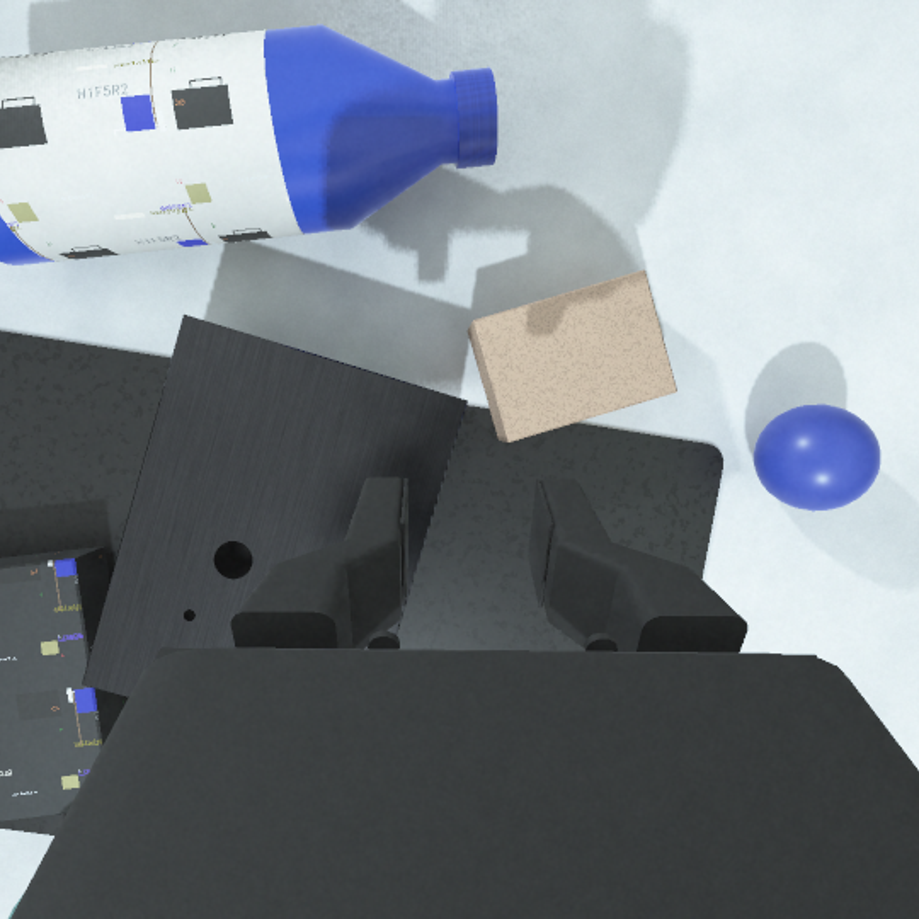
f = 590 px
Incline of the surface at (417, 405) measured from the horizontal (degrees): 0 degrees
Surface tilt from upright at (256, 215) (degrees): 22 degrees
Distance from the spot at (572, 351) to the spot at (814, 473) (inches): 3.8 in
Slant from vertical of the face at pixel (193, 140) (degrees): 69 degrees
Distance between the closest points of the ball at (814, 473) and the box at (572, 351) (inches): 1.6 in
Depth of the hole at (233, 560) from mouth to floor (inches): 0.7 in
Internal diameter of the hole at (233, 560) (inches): 0.5 in
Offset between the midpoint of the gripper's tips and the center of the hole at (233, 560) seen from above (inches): 3.2 in
